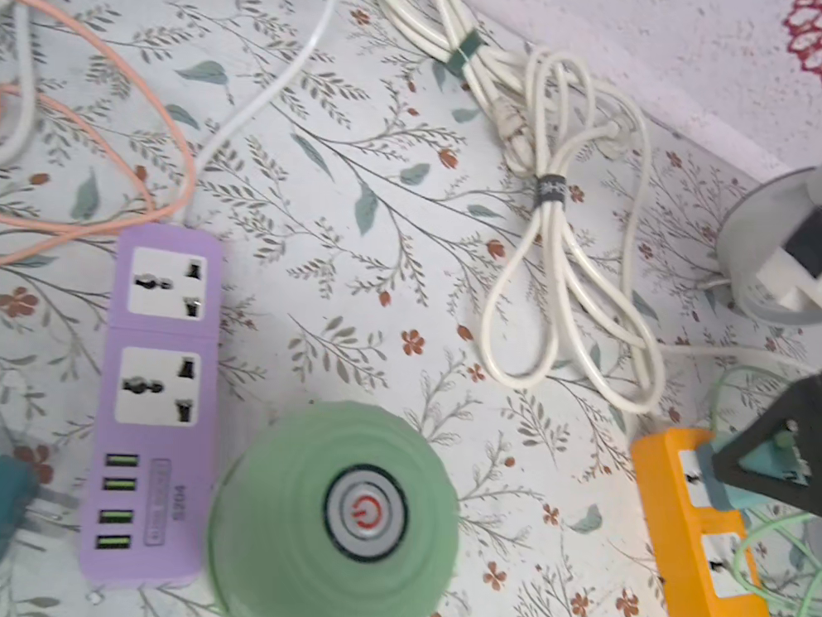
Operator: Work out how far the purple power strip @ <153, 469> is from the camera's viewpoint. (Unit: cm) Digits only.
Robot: 23.4
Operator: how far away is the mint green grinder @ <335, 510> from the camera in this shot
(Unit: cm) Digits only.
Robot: 17.2
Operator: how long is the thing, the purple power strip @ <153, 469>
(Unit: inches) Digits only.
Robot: 6.1
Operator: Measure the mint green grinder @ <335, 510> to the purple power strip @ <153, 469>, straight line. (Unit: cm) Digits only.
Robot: 10.3
